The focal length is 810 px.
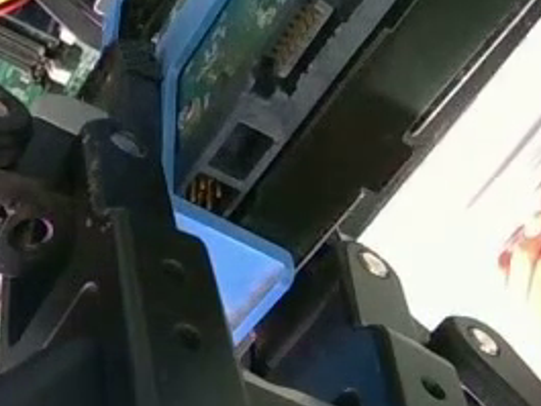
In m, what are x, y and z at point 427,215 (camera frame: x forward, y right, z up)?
(0.477, 0.087, -0.007)

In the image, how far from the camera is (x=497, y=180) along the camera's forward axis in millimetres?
468

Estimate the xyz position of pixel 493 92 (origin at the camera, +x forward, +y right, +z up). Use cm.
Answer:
(43.7, 11.3, 5.7)

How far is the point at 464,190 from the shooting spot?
1.543ft

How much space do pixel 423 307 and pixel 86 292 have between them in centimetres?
43.9

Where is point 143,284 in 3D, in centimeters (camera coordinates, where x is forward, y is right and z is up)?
(8.3, -1.3, -0.8)

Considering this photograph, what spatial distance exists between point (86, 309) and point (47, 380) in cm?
1.6

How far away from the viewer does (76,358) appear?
79 mm

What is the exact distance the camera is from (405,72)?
12.3 cm

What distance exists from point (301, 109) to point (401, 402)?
5.1 cm

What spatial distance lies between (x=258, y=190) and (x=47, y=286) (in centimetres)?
4.2

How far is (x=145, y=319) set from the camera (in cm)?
7.9

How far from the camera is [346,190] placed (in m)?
0.132

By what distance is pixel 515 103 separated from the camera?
0.442m

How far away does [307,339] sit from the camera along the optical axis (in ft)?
0.389

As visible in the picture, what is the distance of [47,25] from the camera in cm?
35.1

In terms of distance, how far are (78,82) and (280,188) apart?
0.902 ft

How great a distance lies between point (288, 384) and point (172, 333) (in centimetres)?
4.2
